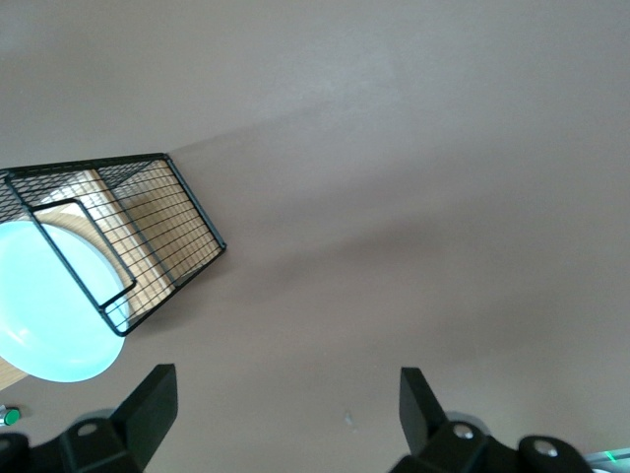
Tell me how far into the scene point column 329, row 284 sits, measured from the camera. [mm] 548 mm.
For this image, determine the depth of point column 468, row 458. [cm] 9.4 cm.
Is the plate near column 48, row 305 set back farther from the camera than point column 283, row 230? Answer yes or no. No.
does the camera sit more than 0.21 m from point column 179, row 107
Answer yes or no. Yes.
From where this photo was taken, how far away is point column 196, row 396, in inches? 25.1 in.
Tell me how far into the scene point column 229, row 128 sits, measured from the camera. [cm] 50.2 cm.
